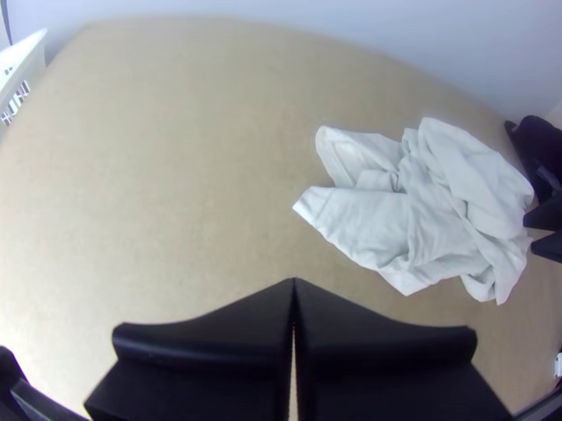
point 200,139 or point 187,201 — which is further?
point 200,139

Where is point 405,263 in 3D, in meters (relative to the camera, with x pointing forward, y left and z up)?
(0.229, -0.116, -0.049)

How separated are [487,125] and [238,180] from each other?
609 millimetres

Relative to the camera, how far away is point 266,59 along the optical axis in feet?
1.113

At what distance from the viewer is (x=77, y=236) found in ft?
0.595

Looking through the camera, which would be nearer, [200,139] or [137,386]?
[137,386]

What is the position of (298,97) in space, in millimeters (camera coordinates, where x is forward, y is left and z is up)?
(316, -21, 142)

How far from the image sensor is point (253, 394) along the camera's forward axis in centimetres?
3.6

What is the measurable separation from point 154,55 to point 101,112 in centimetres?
12.0

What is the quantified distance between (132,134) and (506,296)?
49.4cm

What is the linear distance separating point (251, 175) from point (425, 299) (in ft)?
0.705

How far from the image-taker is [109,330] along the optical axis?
0.159 m

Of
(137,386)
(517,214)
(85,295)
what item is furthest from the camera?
(517,214)

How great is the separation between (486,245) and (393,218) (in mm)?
117

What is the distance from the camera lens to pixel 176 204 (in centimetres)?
21.8

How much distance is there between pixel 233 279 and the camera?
8.02 inches

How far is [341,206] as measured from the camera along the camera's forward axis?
23.1cm

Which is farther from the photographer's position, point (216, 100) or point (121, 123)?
point (216, 100)

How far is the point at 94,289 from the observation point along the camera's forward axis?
16.9cm

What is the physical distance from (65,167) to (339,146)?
0.284 m

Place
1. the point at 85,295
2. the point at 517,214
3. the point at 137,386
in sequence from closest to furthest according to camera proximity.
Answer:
the point at 137,386, the point at 85,295, the point at 517,214

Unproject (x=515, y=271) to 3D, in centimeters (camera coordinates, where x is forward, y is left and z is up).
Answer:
(23.6, -29.4, -7.6)

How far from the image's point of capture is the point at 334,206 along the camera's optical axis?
22.9 cm
